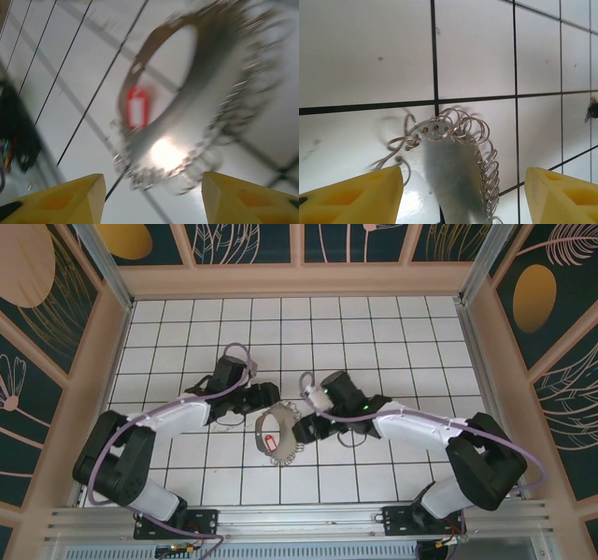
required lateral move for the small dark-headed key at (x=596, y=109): right
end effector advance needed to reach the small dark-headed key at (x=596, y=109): 23 cm
